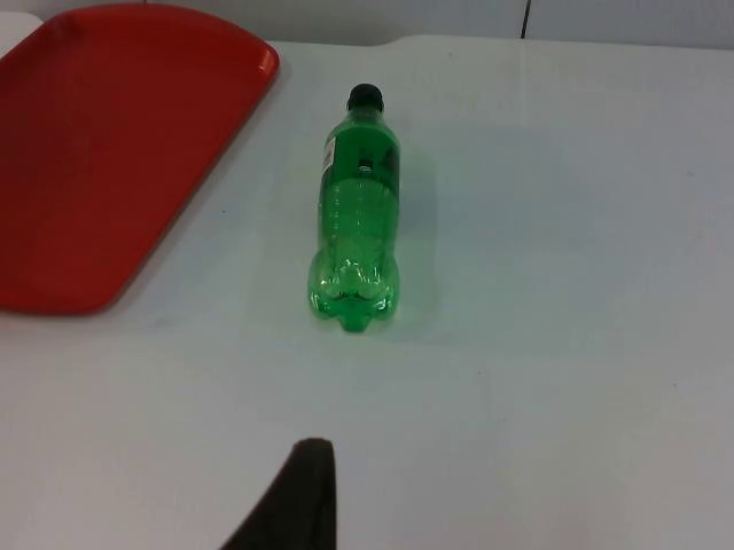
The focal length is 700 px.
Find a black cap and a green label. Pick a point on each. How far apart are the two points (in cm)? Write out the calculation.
Black cap: at (365, 94), depth ≈ 59.5 cm
Green label: at (362, 151), depth ≈ 51.5 cm
Gap across the image ≈ 6.5 cm
Depth gap = 59.5 - 51.5 = 8.0 cm
Distance = √(gap across the image² + depth gap²) = √(6.5² + 8.0²) = 10.3 cm
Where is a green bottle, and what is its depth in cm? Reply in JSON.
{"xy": [352, 277], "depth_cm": 45.0}
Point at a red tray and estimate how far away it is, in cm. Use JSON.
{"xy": [126, 97], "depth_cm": 65.5}
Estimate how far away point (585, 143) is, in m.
0.613
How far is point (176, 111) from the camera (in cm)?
64.2
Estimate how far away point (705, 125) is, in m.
0.629
